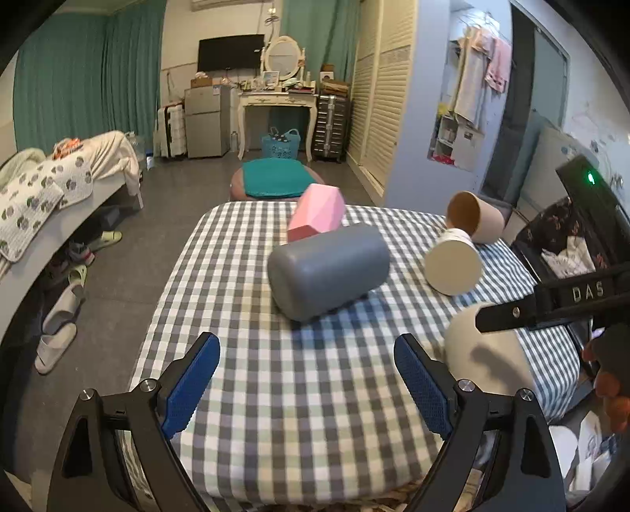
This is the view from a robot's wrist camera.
Along the viewing direction, how far away is the point at (318, 102) in m? Answer in JSON.
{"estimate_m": 1.89}
Report the depth value at the grey-and-white checked tablecloth at (276, 374). [m] Answer in JSON.
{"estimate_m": 0.18}
Say the depth of the point at (108, 221). [m] Answer in JSON.
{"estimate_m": 1.16}
